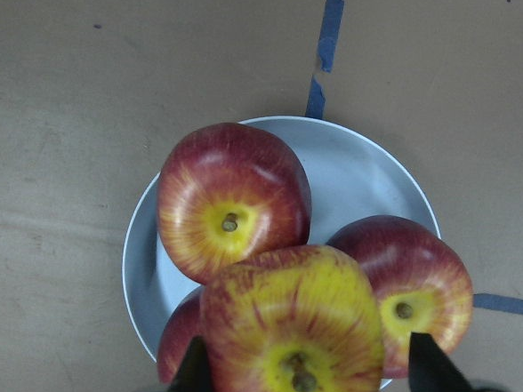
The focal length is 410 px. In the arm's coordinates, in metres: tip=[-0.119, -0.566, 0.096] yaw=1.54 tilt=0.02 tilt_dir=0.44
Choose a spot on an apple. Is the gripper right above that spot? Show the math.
Apple: at (295, 332)
Going straight down, the gripper lands at: (309, 351)
Error right in the picture ≈ -0.007 m
Error up in the picture ≈ 0.021 m
Picture right, in the arm's axes = (cos(yaw), sin(yaw)) = (cos(1.54), sin(1.54)) = (0.031, 1.000)
Picture up, in the arm's axes = (-sin(yaw), cos(yaw)) = (-1.000, 0.031)
Move = error right × picture right + error up × picture up = -0.007 × (0.031, 1.000) + 0.021 × (-1.000, 0.031) = (-0.021, -0.006) m
New position = tip + move = (-0.119, -0.566) + (-0.021, -0.006) = (-0.140, -0.572) m
Distance to move = √((-0.021)² + (-0.006)²) = 0.022 m
Lined up (within 0.02 m)? 0.022 ≥ 0.02, so no
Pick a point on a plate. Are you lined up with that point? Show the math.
Plate: at (366, 180)
Going straight down, the gripper lands at: (309, 351)
Error right in the picture ≈ 0.040 m
Error up in the picture ≈ 0.059 m
Picture right, in the arm's axes = (cos(yaw), sin(yaw)) = (cos(1.54), sin(1.54)) = (0.031, 1.000)
Picture up, in the arm's axes = (-sin(yaw), cos(yaw)) = (-1.000, 0.031)
Move = error right × picture right + error up × picture up = 0.040 × (0.031, 1.000) + 0.059 × (-1.000, 0.031) = (-0.058, 0.042) m
New position = tip + move = (-0.119, -0.566) + (-0.058, 0.042) = (-0.177, -0.524) m
Distance to move = √((-0.058)² + 0.042²) = 0.072 m
Lined up (within 0.02 m)? 0.072 ≥ 0.02, so no
